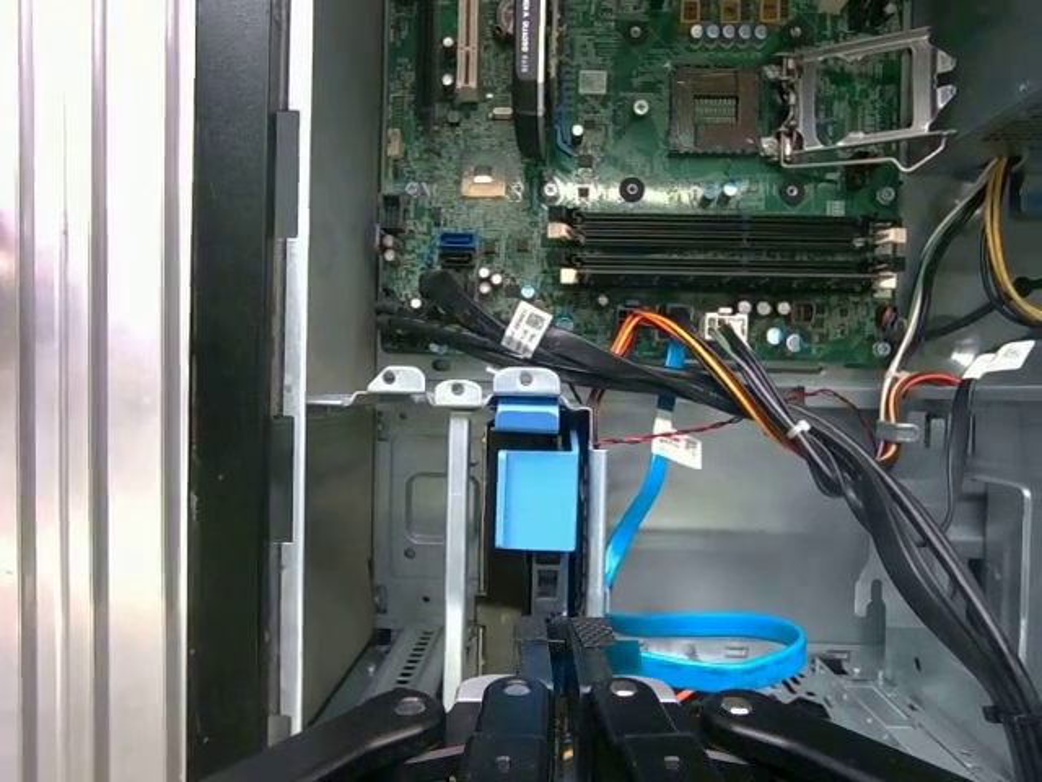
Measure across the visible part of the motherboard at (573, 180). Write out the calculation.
Physical size ≈ 24.2 cm
Opposite edges: (383, 179), (899, 183)
Size in the image = √((899 - 383)² + (183 - 179)²) = 516 px
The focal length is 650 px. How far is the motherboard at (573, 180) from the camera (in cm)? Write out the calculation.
Depth = focal length × physical size / size in the image = 650 × 24.2 / 516 = 30.5 cm
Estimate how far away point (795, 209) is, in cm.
30.2
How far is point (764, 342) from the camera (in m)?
0.304
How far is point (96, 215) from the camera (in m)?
0.338
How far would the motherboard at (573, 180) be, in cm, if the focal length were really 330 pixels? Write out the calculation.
Depth = focal length × physical size / size in the image = 330 × 24.2 / 516 = 15.5 cm
